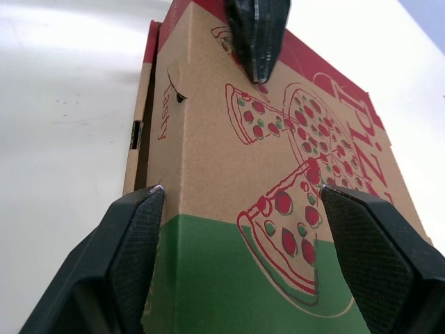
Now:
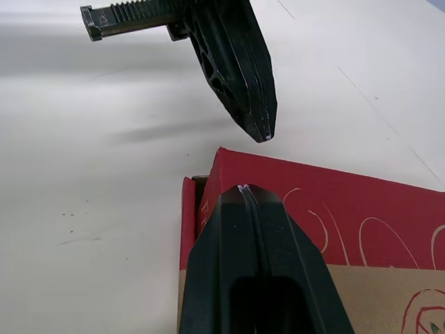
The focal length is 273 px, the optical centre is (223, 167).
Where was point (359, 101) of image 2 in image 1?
hidden
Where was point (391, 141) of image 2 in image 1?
hidden
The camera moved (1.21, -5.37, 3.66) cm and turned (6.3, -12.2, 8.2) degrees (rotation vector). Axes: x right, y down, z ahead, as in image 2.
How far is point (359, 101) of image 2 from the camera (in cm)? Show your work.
Match in image 1: hidden, so can't triangulate
Depth ≈ 33.9 cm
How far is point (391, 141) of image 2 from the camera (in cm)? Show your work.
Match in image 1: hidden, so can't triangulate
Depth ≈ 30.9 cm
